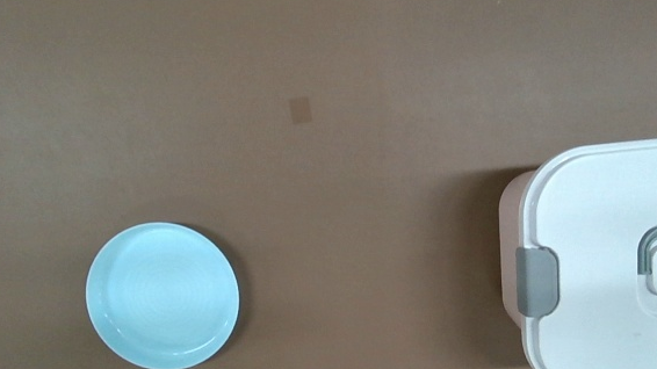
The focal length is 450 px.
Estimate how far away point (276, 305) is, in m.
0.567
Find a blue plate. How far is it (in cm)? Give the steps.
Location: (163, 292)
Opposite edges: (86, 296), (238, 296)
Size in pixels = 238 - 86 = 152 px
True size ≈ 18.8 cm
Distance from the camera = focal length · true size / size in pixels = 450 · 18.8 / 152 = 55.7 cm
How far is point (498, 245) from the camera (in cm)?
56.0
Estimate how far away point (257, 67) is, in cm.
53.0
